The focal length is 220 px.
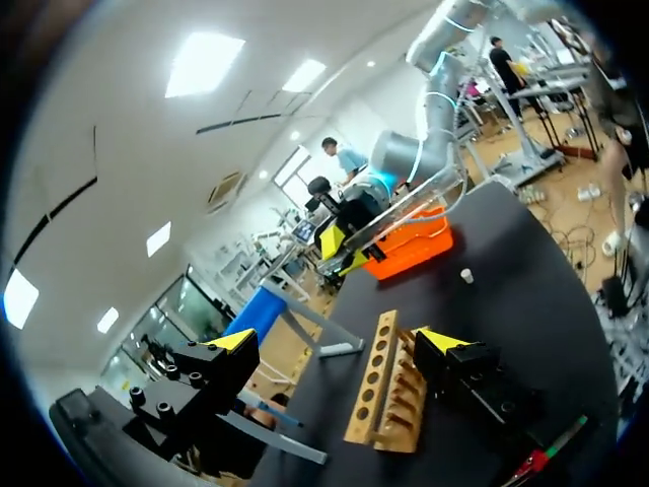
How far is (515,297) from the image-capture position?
267 mm

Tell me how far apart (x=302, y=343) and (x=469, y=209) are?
2.334 metres

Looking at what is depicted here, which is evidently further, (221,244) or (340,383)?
(221,244)

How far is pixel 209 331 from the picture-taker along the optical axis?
4778 mm

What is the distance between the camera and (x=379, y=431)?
25.2 cm

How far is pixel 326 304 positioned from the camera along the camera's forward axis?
2772mm

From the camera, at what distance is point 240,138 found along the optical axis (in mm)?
2747

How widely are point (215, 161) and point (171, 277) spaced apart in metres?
3.767

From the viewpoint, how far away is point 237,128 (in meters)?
2.416

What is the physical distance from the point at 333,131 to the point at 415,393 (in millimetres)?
5577

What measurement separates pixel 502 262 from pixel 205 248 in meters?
5.204

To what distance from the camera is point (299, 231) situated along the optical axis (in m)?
2.402

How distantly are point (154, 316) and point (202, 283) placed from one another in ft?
5.563

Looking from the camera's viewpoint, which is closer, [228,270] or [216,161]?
[216,161]

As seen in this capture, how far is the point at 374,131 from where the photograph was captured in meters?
4.423

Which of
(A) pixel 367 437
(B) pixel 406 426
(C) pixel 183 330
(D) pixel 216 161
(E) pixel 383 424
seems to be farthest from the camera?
(C) pixel 183 330

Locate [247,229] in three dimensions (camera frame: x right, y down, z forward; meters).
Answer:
(-2.262, -0.626, 5.237)

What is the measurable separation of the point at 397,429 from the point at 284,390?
2.048 m

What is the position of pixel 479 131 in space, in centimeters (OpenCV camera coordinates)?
(293.4, -250.6, 313.6)

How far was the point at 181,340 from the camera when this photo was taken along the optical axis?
4.103m

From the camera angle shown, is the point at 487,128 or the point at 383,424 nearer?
the point at 383,424

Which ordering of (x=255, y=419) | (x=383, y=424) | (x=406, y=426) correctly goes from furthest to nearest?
(x=255, y=419) → (x=383, y=424) → (x=406, y=426)

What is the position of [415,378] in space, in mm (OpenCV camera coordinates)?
(131, 206, 295)
